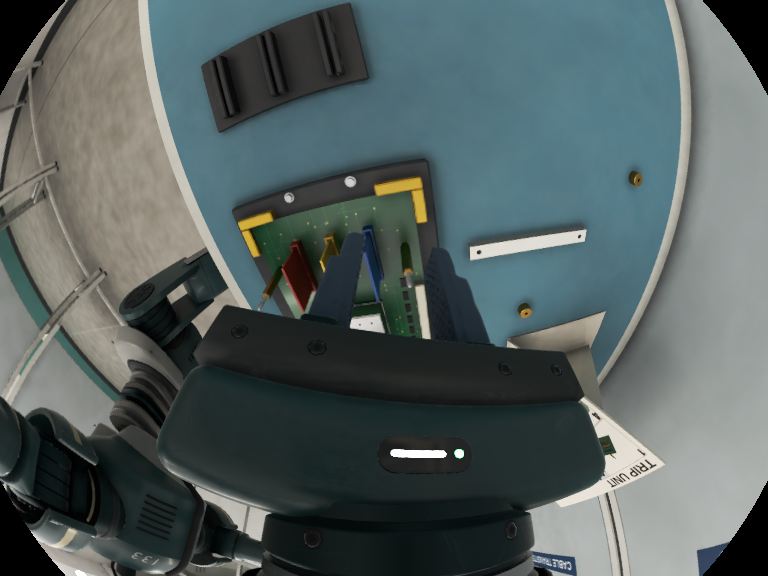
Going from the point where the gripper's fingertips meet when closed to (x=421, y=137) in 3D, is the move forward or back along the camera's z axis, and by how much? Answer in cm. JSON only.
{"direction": "forward", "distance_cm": 4.7}

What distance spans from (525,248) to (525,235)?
0.014 m

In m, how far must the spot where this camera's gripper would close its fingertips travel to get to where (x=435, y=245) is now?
0.110

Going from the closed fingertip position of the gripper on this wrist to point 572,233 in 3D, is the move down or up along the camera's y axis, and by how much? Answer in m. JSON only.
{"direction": "up", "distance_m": 0.042}

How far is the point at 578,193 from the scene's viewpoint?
0.216m

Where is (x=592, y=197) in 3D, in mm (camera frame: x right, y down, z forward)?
(239, -104, 216)

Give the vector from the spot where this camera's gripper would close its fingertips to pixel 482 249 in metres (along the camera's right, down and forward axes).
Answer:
(0.095, -0.020, 0.102)

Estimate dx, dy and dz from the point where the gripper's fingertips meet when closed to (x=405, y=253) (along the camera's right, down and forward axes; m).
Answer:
(0.012, -0.011, 0.074)

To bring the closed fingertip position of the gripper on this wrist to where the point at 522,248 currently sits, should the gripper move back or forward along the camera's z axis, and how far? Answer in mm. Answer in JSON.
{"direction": "forward", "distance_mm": 99}

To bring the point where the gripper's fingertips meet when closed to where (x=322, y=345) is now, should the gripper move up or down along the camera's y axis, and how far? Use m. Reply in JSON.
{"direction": "down", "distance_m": 0.033}

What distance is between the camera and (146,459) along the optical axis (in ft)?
0.706

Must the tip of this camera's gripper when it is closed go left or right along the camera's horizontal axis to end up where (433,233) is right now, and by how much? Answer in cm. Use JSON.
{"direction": "right", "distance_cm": 4.1}

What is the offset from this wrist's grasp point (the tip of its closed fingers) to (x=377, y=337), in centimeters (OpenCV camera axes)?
(-0.9, 3.2, -8.5)

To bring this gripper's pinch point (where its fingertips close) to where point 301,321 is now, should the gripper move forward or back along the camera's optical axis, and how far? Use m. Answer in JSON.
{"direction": "back", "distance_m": 0.086}

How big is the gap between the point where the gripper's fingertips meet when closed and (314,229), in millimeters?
117

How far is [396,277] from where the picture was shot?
0.268m

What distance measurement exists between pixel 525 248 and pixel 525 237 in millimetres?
13

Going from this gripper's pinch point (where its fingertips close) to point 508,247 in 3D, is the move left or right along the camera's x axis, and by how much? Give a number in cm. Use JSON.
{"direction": "right", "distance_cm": 12.5}

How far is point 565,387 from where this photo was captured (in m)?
0.060

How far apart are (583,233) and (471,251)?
0.478 feet
